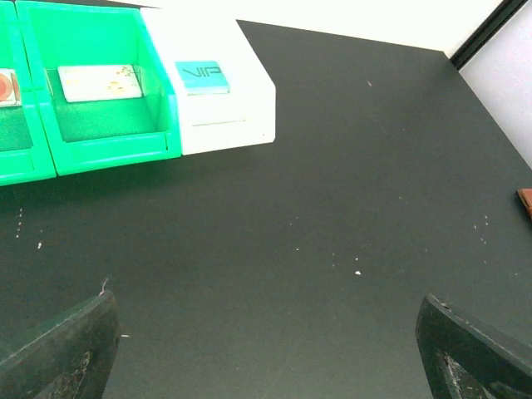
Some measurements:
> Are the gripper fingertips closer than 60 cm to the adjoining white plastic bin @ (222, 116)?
Yes
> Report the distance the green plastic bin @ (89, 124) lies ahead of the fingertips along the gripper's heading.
0.296 m
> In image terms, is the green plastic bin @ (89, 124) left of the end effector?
Yes
